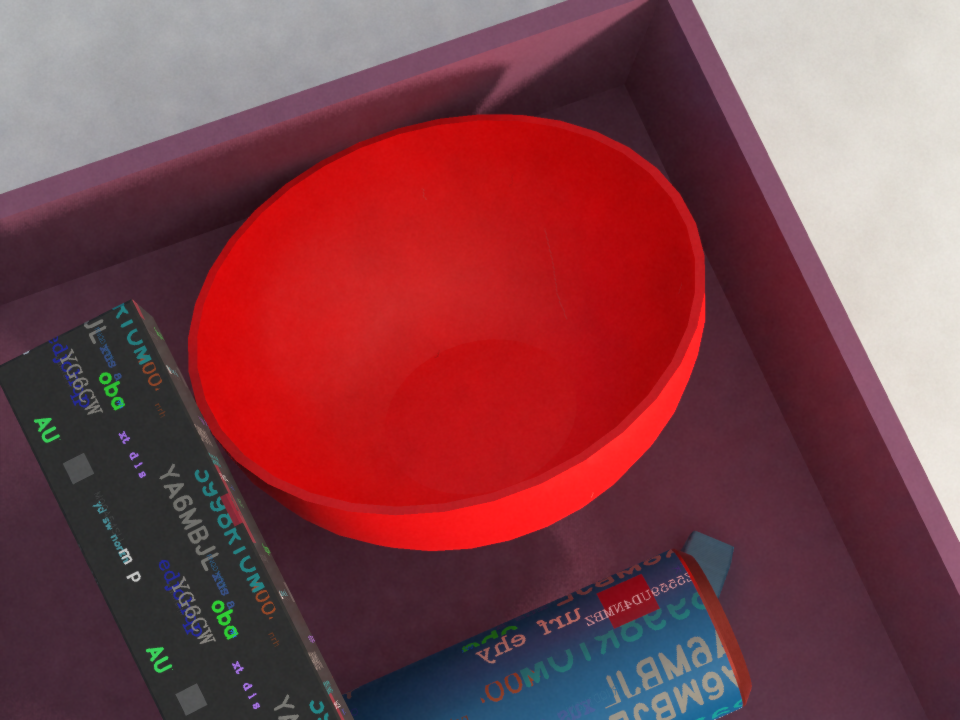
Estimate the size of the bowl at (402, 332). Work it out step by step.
Real size: about 16.2 cm
Endpoints: (189, 332), (701, 332)
Size in the image = 701 - 189 = 512 px
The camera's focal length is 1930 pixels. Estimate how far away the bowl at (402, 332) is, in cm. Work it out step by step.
Depth = focal length * real size / size in the image = 1930 * 16.2 / 512 = 61.1 cm
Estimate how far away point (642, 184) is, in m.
0.620
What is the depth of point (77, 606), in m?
0.628
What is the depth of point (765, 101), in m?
0.712
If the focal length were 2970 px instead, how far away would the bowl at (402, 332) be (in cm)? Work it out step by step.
Depth = focal length * real size / size in the image = 2970 * 16.2 / 512 = 94.0 cm
